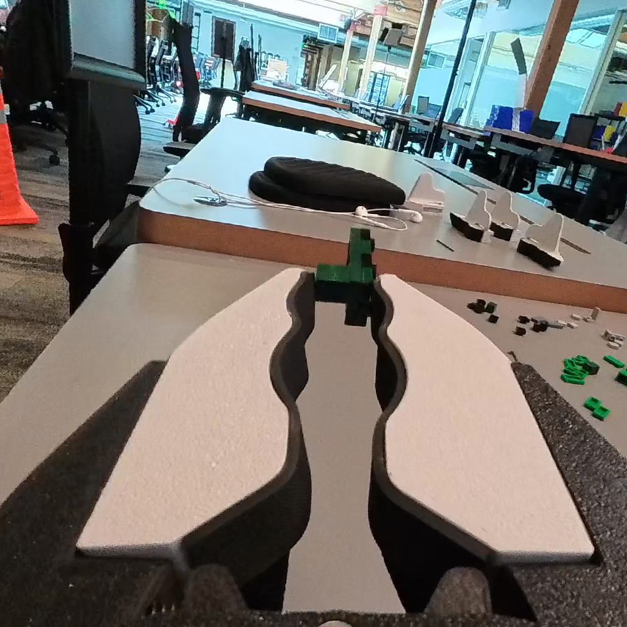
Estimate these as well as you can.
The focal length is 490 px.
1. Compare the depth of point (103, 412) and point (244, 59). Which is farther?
point (244, 59)
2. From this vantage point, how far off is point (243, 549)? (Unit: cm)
about 6.9 centimetres
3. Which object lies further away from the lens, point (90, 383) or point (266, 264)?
point (266, 264)
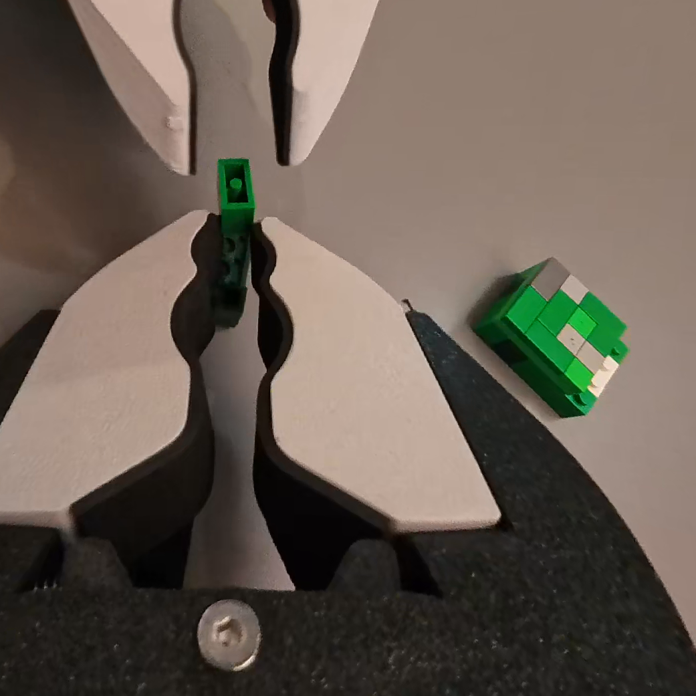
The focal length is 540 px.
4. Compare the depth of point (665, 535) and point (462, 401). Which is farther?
point (665, 535)
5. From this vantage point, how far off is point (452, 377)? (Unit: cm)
about 8.9 centimetres
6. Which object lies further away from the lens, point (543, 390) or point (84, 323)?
point (543, 390)
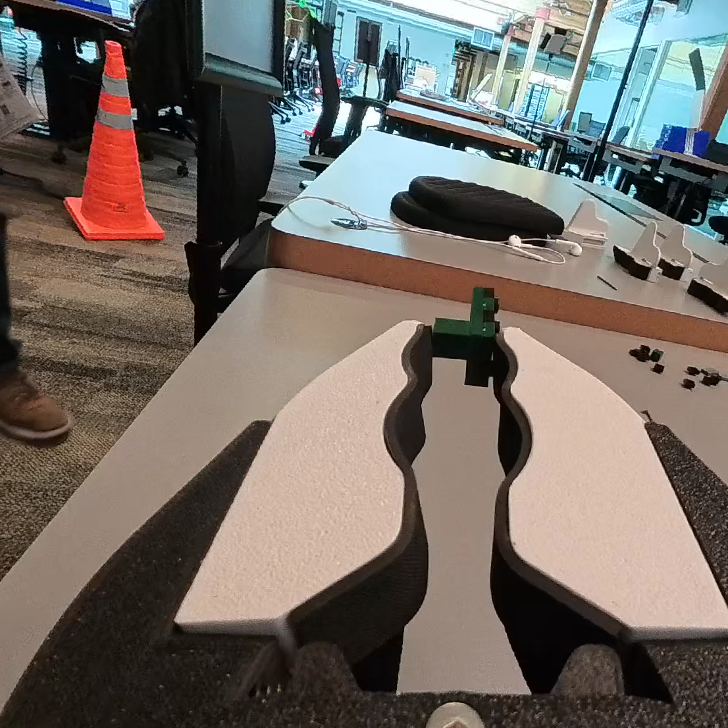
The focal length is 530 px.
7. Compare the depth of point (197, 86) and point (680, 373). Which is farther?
point (197, 86)
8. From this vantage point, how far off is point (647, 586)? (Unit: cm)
about 6.1 centimetres
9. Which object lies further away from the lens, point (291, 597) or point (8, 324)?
point (8, 324)
